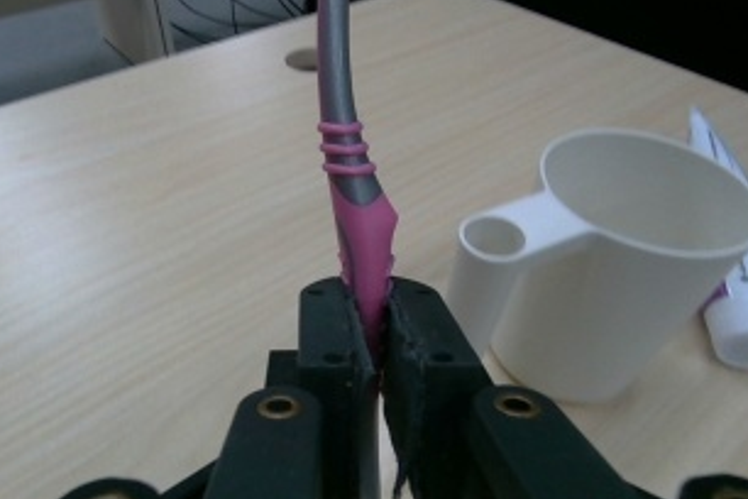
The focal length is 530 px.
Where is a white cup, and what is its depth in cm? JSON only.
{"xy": [595, 262], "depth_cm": 17.8}
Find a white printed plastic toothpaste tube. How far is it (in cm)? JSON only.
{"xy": [744, 321], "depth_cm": 23.9}
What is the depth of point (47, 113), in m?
0.409
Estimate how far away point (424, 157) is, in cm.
37.3
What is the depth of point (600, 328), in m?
0.199
